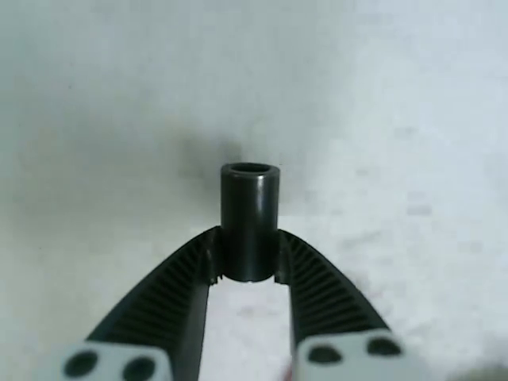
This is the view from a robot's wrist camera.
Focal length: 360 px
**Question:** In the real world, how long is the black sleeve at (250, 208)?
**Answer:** Looks like 3.9 cm.

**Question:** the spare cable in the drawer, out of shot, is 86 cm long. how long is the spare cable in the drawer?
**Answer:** the spare cable is 86 cm long.

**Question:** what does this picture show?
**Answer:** a gripper with two dark ribbed fingers is holding a black hollow cylinder over a pale, blurry surface.

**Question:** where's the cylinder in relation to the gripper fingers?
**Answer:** the cylinder is between the tips of the two gripper fingers.

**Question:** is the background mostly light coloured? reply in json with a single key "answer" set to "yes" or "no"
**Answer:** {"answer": "yes"}

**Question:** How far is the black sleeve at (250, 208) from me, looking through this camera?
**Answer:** About 11.0 cm from the camera.

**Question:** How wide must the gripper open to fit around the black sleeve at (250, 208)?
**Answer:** Something like 1.9 cm.

